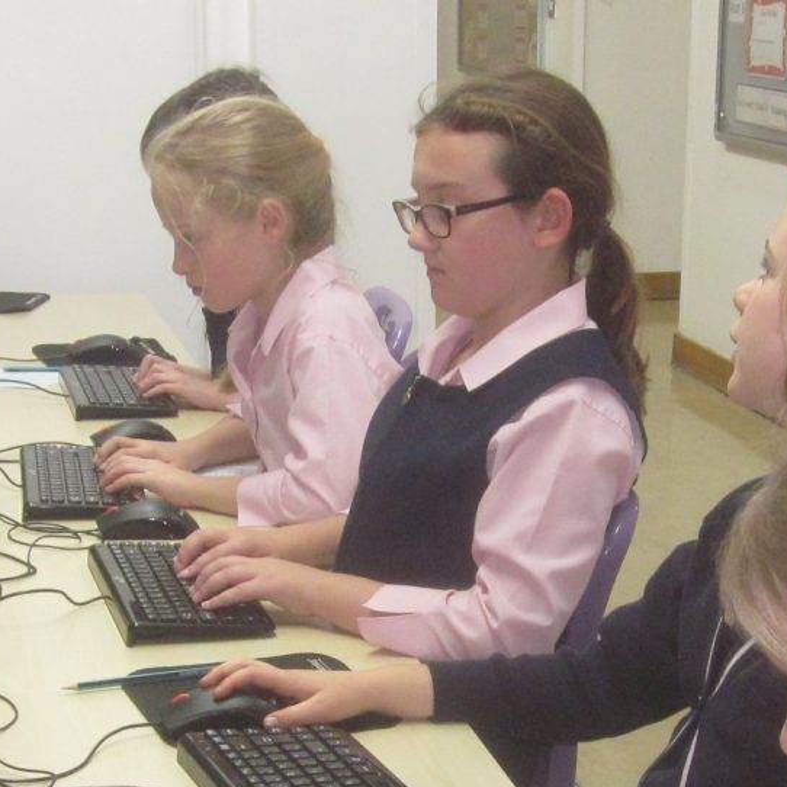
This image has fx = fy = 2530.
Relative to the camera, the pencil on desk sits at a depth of two hundred eight centimetres.
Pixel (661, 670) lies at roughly two hundred nine centimetres from the camera.
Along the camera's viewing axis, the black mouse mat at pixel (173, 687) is two hundred seven centimetres out.
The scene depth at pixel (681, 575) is two hundred seven centimetres.
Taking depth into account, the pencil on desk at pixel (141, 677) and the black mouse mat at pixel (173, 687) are three centimetres apart.
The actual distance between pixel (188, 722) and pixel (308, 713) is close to nine centimetres.
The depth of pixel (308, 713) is one hundred ninety-eight centimetres.
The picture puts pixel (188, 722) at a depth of one hundred ninety-six centimetres.
